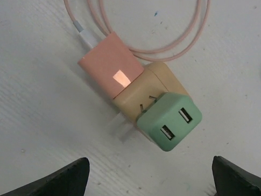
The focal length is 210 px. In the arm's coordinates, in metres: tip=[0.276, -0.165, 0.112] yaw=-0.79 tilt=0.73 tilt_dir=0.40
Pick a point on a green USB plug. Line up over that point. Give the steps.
Green USB plug: at (170, 120)
Spot straight below the gripper: (126, 134)
Gap right in the picture ≈ 0.014 m
Gap up in the picture ≈ 0.030 m
Picture right, in the arm's axes = (cos(yaw), sin(yaw)) = (cos(-0.79), sin(-0.79)) = (0.704, -0.710)
Picture up, in the arm's axes = (-sin(yaw), cos(yaw)) = (0.710, 0.704)
Move = gap right · picture right + gap up · picture up = 0.014 · (0.704, -0.710) + 0.030 · (0.710, 0.704) = (0.031, 0.011) m
New position = tip + move = (0.276, -0.165) + (0.031, 0.011) = (0.307, -0.154) m
Length of the move = √(0.031² + 0.011²) = 0.033 m
Lined up before moving (within 0.02 m)? 0.033 ≥ 0.02, so no
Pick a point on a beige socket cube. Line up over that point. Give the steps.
Beige socket cube: at (151, 87)
Spot straight below the gripper: (126, 134)
Gap right in the picture ≈ 0.013 m
Gap up in the picture ≈ 0.052 m
Picture right, in the arm's axes = (cos(yaw), sin(yaw)) = (cos(-0.79), sin(-0.79)) = (0.704, -0.710)
Picture up, in the arm's axes = (-sin(yaw), cos(yaw)) = (0.710, 0.704)
Move = gap right · picture right + gap up · picture up = 0.013 · (0.704, -0.710) + 0.052 · (0.710, 0.704) = (0.046, 0.027) m
New position = tip + move = (0.276, -0.165) + (0.046, 0.027) = (0.322, -0.138) m
Length of the move = √(0.046² + 0.027²) = 0.053 m
Lined up before moving (within 0.02 m)? 0.053 ≥ 0.02, so no
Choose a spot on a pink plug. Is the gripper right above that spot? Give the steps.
Pink plug: at (111, 67)
Spot straight below the gripper: (126, 134)
Gap right in the picture ≈ -0.019 m
Gap up in the picture ≈ 0.070 m
Picture right, in the arm's axes = (cos(yaw), sin(yaw)) = (cos(-0.79), sin(-0.79)) = (0.704, -0.710)
Picture up, in the arm's axes = (-sin(yaw), cos(yaw)) = (0.710, 0.704)
Move = gap right · picture right + gap up · picture up = -0.019 · (0.704, -0.710) + 0.070 · (0.710, 0.704) = (0.036, 0.063) m
New position = tip + move = (0.276, -0.165) + (0.036, 0.063) = (0.312, -0.102) m
Length of the move = √(0.036² + 0.063²) = 0.073 m
Lined up (within 0.02 m)? 0.073 ≥ 0.02, so no
